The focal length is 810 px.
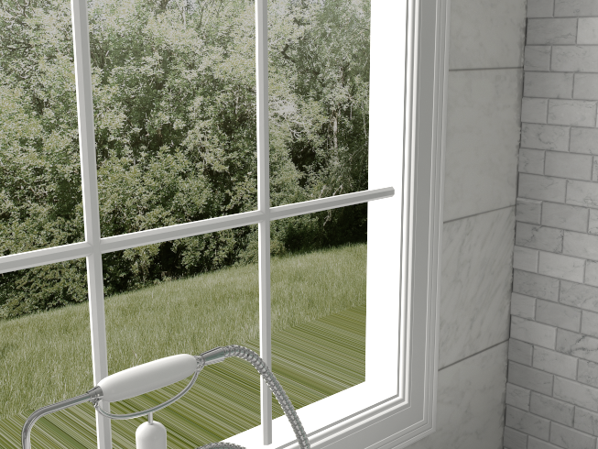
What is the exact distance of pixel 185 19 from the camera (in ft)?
24.2

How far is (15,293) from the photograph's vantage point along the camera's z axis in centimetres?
668

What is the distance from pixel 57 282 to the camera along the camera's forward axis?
6.93 m

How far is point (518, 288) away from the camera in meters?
2.23

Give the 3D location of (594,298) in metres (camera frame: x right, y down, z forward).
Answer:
(0.75, 0.19, 2.07)

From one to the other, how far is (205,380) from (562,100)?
597 cm

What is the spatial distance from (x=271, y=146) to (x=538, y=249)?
629 centimetres

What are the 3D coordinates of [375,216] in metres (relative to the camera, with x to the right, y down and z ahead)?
(0.18, -0.02, 1.94)

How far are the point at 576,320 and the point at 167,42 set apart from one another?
5828mm

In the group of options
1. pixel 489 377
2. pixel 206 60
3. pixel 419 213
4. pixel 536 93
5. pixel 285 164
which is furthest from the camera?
pixel 285 164

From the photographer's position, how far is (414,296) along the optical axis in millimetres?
1951

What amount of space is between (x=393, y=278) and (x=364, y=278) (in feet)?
25.5

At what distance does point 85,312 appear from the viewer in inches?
282

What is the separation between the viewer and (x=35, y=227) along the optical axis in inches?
264

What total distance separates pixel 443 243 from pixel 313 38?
22.3ft

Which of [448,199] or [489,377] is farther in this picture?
[489,377]

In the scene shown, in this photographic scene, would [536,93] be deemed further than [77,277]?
No

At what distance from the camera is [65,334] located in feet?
23.2

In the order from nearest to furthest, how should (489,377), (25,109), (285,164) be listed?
(489,377)
(25,109)
(285,164)

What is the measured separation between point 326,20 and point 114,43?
2.56 meters

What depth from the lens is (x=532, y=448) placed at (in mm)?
2279

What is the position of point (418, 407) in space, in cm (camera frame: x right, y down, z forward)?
(30, 46, 203)

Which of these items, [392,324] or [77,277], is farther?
[77,277]
